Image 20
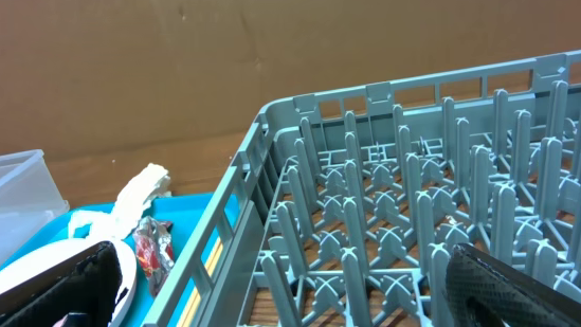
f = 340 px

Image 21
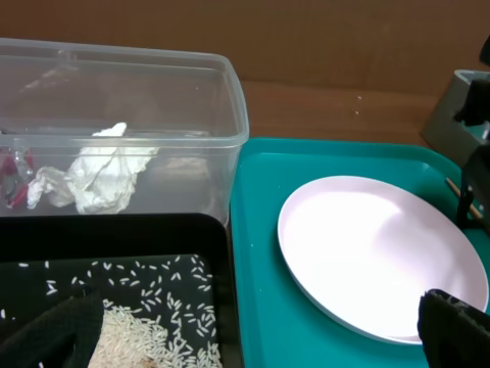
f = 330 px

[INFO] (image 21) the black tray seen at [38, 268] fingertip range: 23.7cm.
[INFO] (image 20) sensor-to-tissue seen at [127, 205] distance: 45.4cm.
